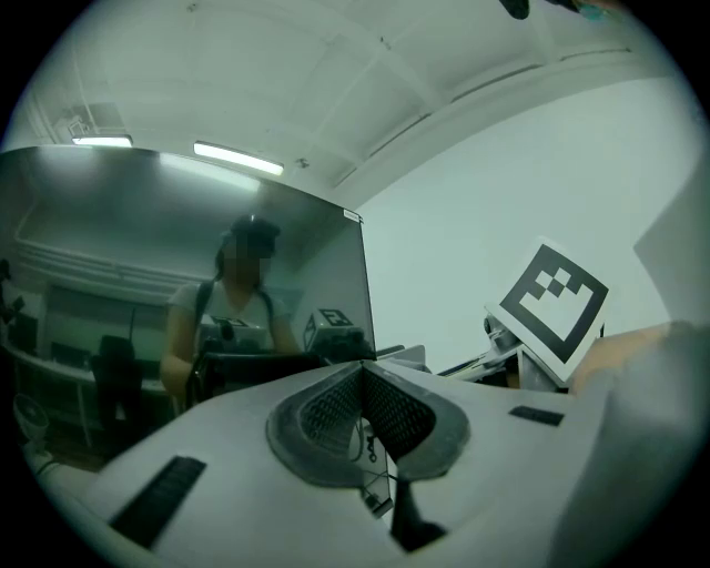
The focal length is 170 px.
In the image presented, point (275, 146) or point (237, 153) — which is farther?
point (275, 146)

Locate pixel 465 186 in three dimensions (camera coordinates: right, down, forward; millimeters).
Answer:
(863, -750, 1109)

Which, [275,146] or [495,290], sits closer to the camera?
[495,290]

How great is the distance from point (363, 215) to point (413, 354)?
6.678 ft

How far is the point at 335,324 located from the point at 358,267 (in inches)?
2.43

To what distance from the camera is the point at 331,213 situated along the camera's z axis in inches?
6.40

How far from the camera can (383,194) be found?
1862 millimetres

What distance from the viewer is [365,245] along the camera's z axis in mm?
2028

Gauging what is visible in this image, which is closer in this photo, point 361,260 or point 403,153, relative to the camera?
point 361,260

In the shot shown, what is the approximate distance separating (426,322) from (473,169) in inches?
52.05

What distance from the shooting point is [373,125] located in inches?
74.95

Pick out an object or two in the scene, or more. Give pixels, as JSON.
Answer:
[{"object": "monitor", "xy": [166, 290]}]

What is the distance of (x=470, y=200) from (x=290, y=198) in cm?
142.7

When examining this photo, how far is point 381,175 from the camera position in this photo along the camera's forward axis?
2246 millimetres

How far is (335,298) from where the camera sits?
0.144 m

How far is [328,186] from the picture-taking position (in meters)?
3.179

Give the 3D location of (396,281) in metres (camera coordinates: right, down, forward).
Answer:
(0.374, 0.011, 1.592)

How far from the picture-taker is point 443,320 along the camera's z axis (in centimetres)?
118.6
